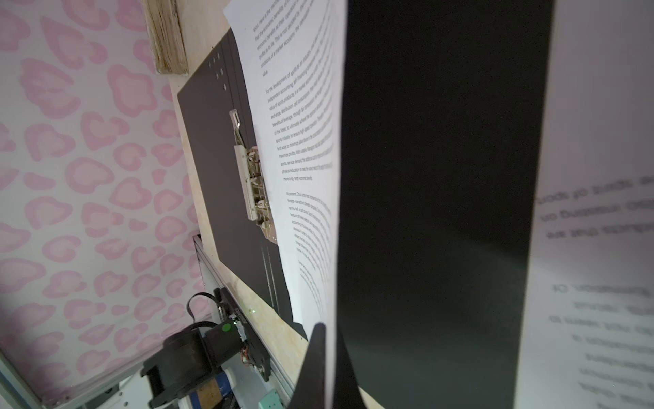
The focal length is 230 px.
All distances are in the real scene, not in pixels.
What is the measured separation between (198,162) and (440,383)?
0.45 m

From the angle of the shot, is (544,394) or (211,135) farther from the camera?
(211,135)

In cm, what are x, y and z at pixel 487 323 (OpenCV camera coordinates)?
(7.7, 5.2, 10.8)

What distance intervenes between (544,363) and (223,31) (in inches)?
12.89

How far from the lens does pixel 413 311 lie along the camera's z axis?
0.14 meters

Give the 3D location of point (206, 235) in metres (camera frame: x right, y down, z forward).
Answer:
(-0.270, 0.064, 0.522)

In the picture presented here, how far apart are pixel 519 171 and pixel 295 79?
14.4 cm

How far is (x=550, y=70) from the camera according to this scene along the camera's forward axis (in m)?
0.07

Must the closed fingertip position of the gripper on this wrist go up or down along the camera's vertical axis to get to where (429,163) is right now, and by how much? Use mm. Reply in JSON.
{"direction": "up", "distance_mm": 69}

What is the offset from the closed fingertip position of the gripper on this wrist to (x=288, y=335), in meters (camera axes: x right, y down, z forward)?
(-0.048, 0.110, 0.209)

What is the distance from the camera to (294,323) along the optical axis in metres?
0.27

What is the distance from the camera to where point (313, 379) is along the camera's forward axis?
65 millimetres

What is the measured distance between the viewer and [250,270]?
34.6 centimetres

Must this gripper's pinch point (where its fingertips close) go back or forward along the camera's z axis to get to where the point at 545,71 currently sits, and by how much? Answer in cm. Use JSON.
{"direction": "back", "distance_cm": 2.0}

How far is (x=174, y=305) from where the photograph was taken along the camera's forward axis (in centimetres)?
68.2

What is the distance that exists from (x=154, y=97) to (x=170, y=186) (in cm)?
19.4

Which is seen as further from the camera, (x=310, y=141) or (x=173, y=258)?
(x=173, y=258)

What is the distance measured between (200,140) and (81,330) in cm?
56.4

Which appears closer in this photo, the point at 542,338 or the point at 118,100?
the point at 542,338

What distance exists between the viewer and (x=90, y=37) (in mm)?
416

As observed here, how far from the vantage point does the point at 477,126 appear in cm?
9.2

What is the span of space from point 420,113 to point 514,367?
11.7 cm

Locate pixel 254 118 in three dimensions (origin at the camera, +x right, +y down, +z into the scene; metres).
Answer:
(-0.069, -0.080, 0.224)

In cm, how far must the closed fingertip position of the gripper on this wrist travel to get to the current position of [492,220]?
8.4

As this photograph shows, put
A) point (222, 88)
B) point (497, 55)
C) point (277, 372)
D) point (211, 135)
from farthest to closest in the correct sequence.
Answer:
point (277, 372) → point (211, 135) → point (222, 88) → point (497, 55)

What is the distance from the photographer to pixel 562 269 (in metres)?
0.08

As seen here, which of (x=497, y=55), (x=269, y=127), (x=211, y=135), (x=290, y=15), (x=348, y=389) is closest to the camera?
(x=348, y=389)
